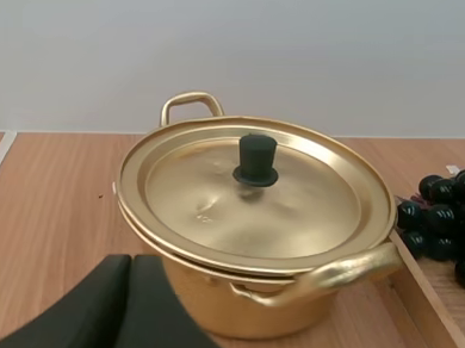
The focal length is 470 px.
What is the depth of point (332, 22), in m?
0.446
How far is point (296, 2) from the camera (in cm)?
43.6
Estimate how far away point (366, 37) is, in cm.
45.5
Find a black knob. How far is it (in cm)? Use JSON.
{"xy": [255, 172], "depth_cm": 28.1}
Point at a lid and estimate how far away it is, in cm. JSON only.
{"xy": [253, 196], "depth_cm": 27.4}
